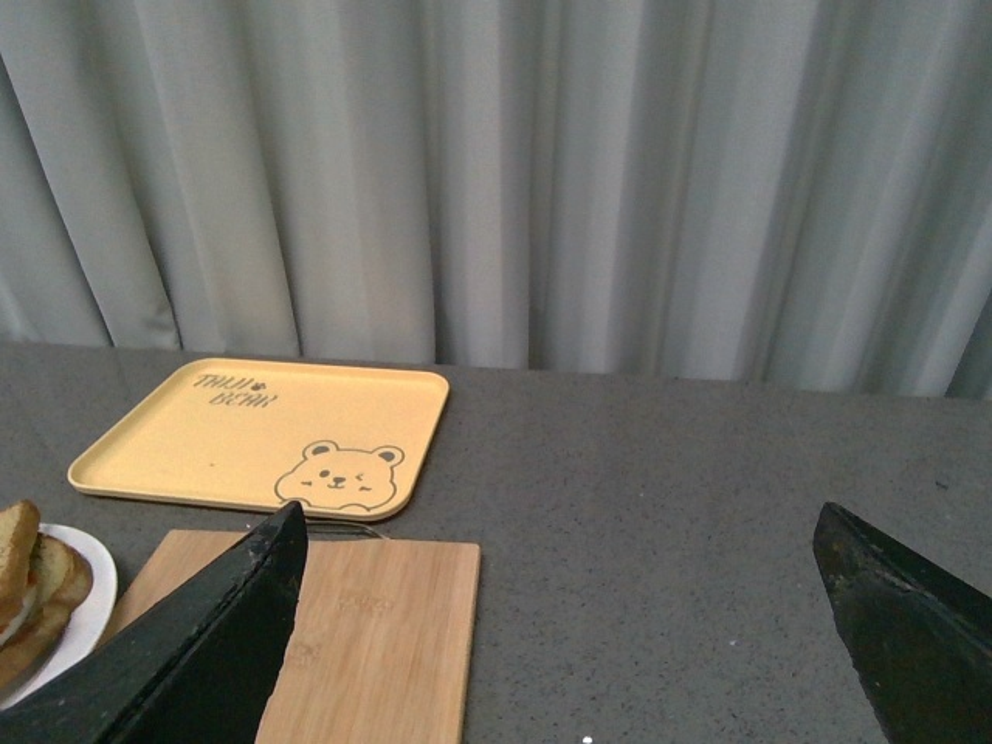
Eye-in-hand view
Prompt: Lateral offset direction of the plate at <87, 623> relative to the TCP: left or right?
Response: left

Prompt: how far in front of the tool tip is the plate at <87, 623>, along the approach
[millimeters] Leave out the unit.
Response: 183

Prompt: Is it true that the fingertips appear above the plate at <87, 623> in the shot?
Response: yes

